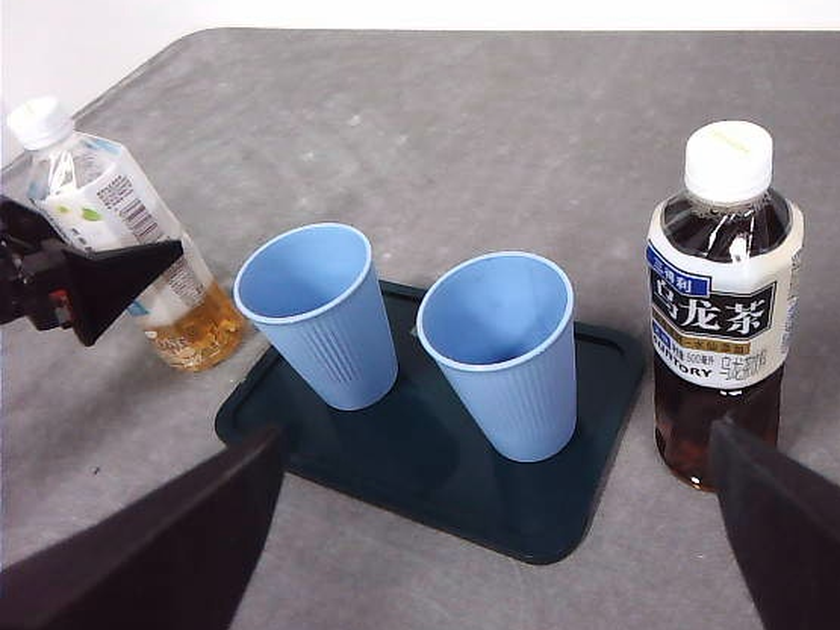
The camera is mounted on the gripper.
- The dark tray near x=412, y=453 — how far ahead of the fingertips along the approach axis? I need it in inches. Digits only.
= 9.9
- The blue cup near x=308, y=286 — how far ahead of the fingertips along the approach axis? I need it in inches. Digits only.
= 12.2
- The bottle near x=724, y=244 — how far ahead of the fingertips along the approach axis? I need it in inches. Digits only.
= 5.6
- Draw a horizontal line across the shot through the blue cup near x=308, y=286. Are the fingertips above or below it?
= below
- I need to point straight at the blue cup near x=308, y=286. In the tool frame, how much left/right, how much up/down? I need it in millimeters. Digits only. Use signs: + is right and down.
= [-123, 92]
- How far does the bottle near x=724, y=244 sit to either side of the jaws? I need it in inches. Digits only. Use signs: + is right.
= 3.4
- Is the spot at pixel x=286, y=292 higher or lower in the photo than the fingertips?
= higher
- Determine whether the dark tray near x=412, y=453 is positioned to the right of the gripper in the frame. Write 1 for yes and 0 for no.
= 0
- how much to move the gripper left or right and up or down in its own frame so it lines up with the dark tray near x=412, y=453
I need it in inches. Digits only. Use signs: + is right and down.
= [-2.1, 7.1]
